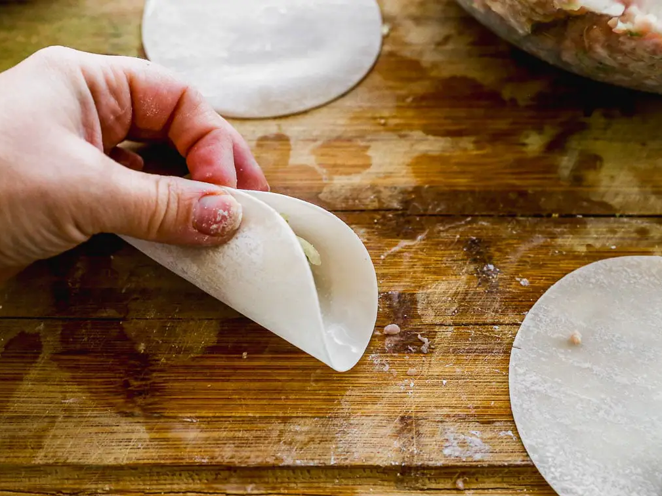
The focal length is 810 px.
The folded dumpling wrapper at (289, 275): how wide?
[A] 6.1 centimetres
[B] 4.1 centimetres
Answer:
[B]
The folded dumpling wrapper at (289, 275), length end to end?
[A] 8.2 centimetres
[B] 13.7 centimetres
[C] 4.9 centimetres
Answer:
[A]
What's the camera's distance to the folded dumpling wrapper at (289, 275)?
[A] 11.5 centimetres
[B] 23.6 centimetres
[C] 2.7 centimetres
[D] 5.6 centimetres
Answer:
[B]
